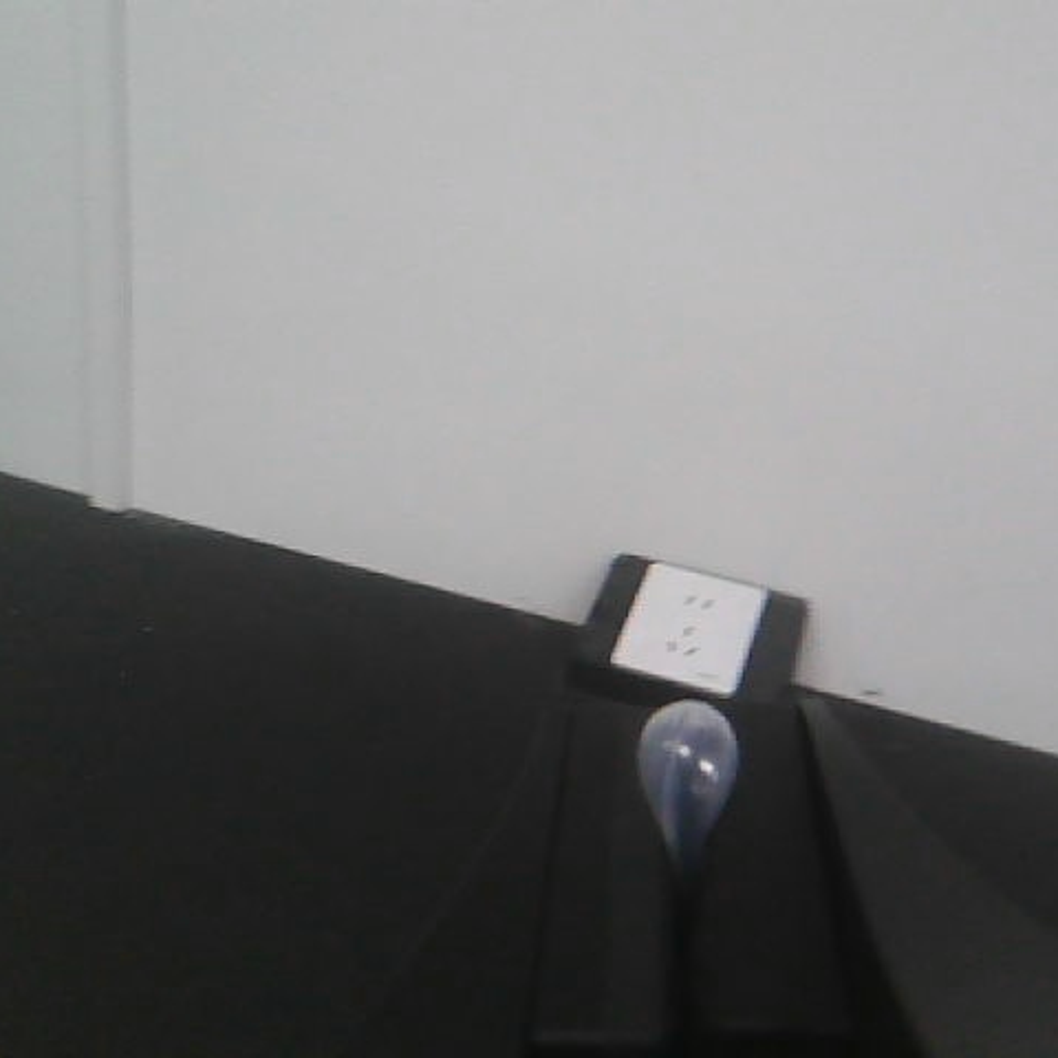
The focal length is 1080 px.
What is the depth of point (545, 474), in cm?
80.5
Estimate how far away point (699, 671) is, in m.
0.739
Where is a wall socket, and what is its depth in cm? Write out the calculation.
Position in the image: (691, 627)
Endpoints: (632, 610), (750, 645)
Size in pixels = √((750 − 632)² + (645 − 610)²) = 123 px
Actual size ≈ 8.7 cm
Depth = focal length × actual size / size in pixels = 1080 × 8.7 / 123 = 76.4 cm
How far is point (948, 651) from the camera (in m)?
0.767
